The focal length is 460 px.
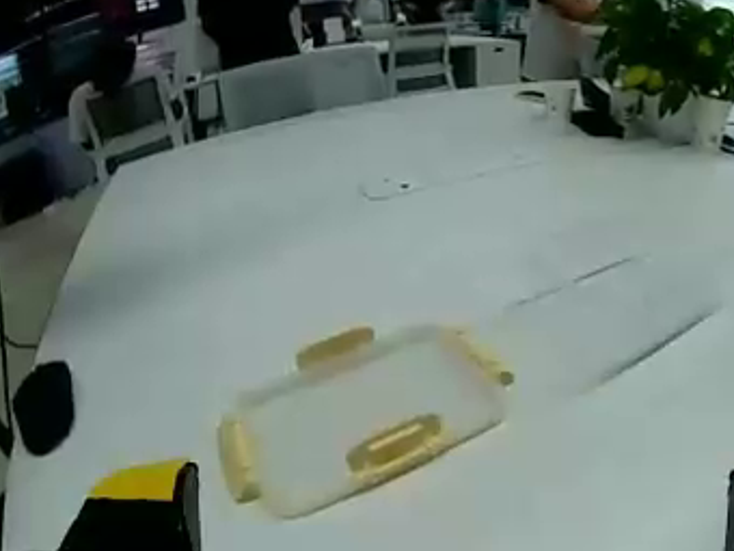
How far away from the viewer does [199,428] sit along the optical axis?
30.7 centimetres

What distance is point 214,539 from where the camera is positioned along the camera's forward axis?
23.2 centimetres

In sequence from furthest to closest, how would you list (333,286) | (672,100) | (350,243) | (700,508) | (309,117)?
(309,117) > (672,100) > (350,243) > (333,286) > (700,508)

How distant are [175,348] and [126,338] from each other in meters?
0.07

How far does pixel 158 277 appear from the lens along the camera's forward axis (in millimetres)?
500

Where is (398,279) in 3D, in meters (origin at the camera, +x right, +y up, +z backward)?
(0.029, -0.004, -0.432)

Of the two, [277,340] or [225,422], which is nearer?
[225,422]

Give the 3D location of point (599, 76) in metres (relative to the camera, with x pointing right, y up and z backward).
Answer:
(0.805, 0.723, -1.377)

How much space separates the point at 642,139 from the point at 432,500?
80.5 centimetres

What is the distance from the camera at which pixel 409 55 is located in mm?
3089

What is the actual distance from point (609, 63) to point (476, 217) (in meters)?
0.56

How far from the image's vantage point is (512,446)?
260 millimetres

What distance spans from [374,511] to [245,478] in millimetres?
80

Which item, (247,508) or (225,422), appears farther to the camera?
(225,422)

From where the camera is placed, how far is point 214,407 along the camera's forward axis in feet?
1.06

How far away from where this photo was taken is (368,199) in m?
0.60

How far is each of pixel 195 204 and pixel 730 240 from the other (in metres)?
0.75

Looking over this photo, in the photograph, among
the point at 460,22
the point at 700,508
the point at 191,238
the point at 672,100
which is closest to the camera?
the point at 700,508

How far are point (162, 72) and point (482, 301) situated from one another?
208.6 cm

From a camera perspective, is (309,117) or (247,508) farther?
(309,117)

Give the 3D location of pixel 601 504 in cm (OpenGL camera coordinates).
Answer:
(12.5, -13.3, -21.1)

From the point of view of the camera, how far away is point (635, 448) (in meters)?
0.24

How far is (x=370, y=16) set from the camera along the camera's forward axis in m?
4.33
